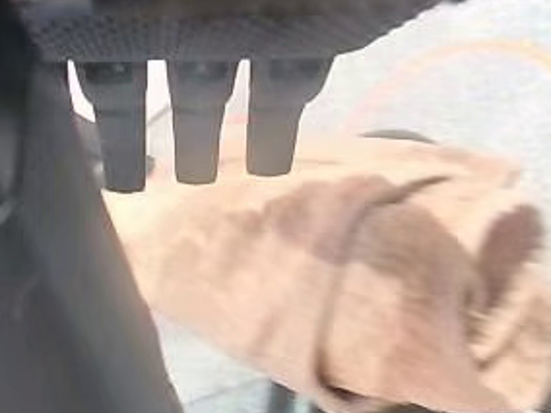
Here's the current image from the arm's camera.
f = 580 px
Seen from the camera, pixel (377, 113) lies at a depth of 28 cm.
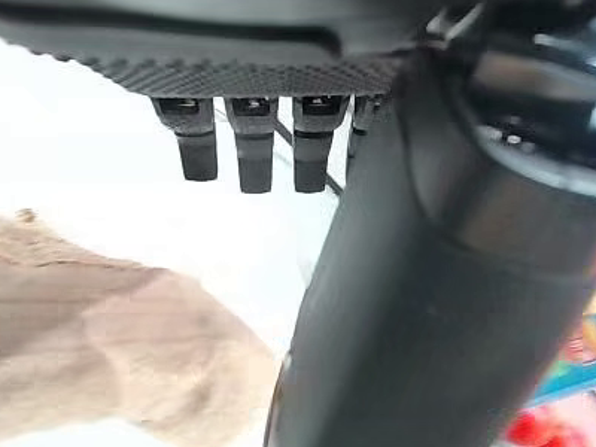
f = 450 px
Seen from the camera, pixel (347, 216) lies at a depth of 7 cm.
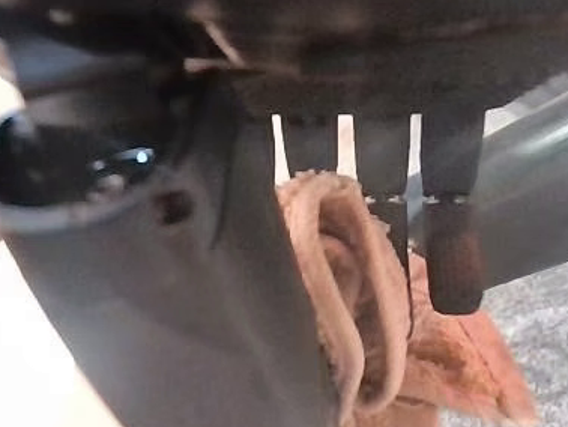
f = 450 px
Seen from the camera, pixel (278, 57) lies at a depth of 6 cm.
